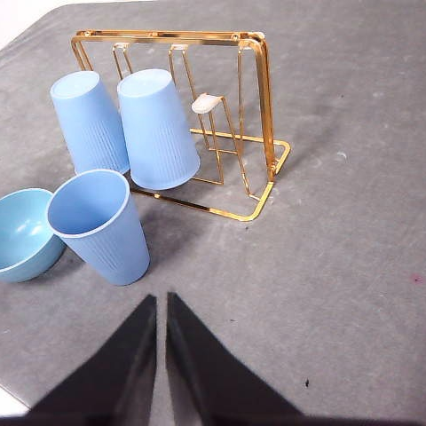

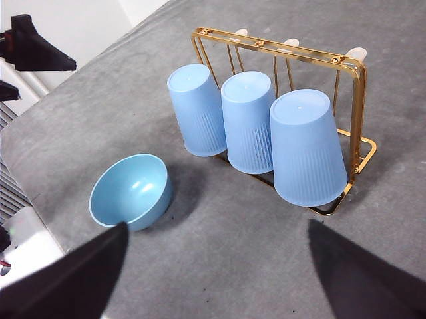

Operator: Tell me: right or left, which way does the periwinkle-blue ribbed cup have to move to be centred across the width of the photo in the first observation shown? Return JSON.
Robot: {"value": "right"}
